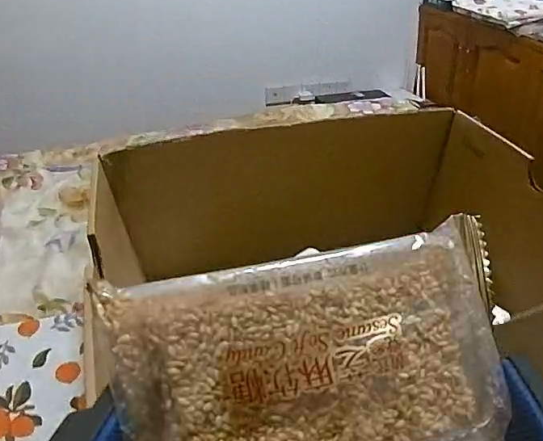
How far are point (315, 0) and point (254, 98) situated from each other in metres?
0.51

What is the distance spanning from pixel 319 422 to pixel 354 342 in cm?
1.9

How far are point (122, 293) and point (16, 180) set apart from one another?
1204mm

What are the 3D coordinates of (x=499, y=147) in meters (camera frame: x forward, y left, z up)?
(0.358, -0.177, 0.058)

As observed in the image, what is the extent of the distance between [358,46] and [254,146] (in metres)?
1.99

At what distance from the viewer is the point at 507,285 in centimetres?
35.8

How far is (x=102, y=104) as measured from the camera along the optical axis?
1.97m

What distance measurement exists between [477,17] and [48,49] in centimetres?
168.9

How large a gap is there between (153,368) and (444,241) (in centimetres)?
7.3

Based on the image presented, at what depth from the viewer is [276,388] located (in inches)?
3.78

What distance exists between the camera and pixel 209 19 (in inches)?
75.95

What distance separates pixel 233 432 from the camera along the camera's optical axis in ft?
0.30

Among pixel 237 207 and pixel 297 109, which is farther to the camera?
pixel 297 109

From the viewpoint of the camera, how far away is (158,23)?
187.2 cm

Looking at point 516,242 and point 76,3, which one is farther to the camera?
point 76,3

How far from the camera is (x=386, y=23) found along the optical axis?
2.15 metres

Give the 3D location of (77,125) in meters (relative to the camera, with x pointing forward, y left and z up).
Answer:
(1.982, 0.835, 0.400)

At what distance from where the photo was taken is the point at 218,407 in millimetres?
93

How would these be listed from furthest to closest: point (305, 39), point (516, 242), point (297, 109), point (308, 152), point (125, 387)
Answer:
point (305, 39) → point (297, 109) → point (308, 152) → point (516, 242) → point (125, 387)

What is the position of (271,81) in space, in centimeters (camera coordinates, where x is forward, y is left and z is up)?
(215.7, 0.6, 61.9)

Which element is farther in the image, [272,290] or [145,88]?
[145,88]

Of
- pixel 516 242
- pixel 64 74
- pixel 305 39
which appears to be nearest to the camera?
pixel 516 242

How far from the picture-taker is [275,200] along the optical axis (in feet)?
1.33
